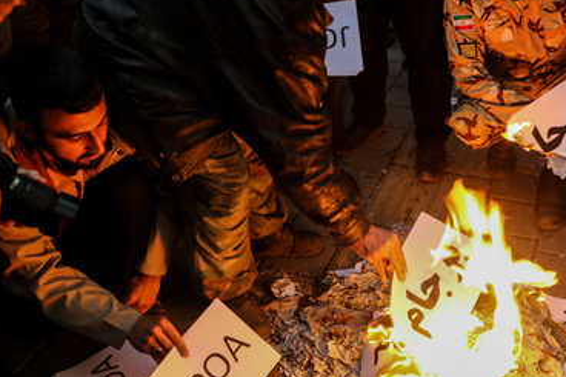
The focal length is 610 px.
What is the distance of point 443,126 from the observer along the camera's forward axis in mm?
4087

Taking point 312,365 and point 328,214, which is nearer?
point 328,214

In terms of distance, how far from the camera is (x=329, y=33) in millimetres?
3923

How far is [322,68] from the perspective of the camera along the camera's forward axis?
7.47ft

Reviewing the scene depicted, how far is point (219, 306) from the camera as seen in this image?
277cm

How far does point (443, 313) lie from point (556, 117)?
4.57 ft

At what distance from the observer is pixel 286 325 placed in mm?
3164

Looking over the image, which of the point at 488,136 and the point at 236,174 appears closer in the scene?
the point at 236,174

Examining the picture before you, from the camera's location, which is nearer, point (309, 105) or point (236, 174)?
point (309, 105)

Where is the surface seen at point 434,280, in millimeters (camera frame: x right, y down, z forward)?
(680, 413, 2682)

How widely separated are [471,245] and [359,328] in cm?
71

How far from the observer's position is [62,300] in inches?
103

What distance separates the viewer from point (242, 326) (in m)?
2.79

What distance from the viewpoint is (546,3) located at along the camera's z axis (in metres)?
3.31

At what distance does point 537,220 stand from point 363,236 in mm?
1630

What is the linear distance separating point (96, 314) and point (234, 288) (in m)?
0.80

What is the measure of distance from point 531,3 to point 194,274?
7.94ft

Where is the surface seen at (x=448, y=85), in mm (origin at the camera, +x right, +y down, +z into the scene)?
(1115, -694, 3968)

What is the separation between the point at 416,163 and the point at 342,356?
1.74 m

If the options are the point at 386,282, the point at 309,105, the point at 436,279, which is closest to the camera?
the point at 309,105

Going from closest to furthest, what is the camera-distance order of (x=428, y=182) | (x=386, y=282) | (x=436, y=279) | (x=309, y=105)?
1. (x=309, y=105)
2. (x=436, y=279)
3. (x=386, y=282)
4. (x=428, y=182)

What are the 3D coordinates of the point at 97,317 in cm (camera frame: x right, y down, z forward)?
(-76, 53, 264)

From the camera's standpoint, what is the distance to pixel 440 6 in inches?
147
